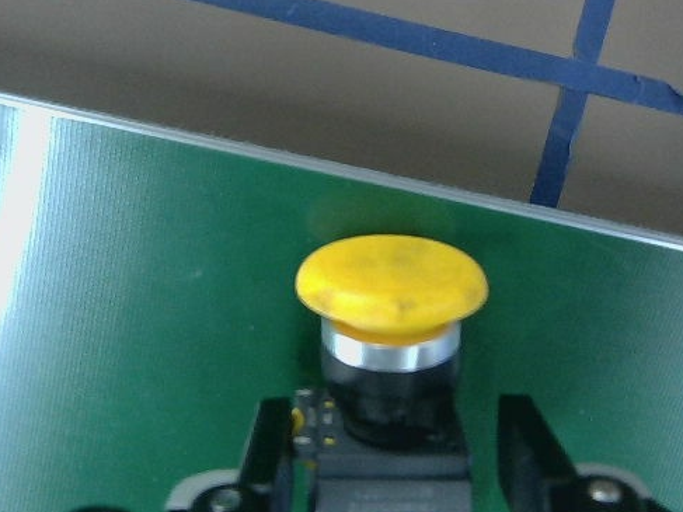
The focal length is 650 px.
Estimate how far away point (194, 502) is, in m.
0.110
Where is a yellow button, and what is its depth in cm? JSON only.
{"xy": [391, 288], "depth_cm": 14.3}
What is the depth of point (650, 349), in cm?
16.4
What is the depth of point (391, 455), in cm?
13.6
